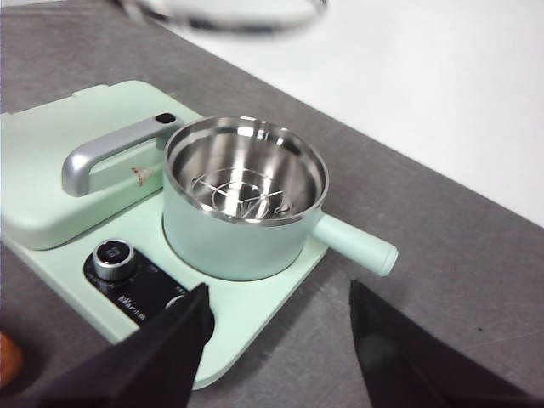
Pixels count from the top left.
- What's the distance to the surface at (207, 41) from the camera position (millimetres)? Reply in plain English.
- Looking through the camera, the surface at (207, 41) is about 841 millimetres away.
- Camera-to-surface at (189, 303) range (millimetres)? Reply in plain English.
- The distance between the lens and the surface at (189, 303) is 104 millimetres.
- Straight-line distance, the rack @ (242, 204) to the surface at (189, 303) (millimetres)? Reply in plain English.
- The distance of the rack @ (242, 204) from the surface at (189, 303) is about 301 millimetres.
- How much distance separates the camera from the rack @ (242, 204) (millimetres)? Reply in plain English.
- The distance between the camera and the rack @ (242, 204) comes out to 403 millimetres.
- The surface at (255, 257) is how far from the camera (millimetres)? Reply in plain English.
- The distance between the camera and the surface at (255, 257) comes out to 345 millimetres.
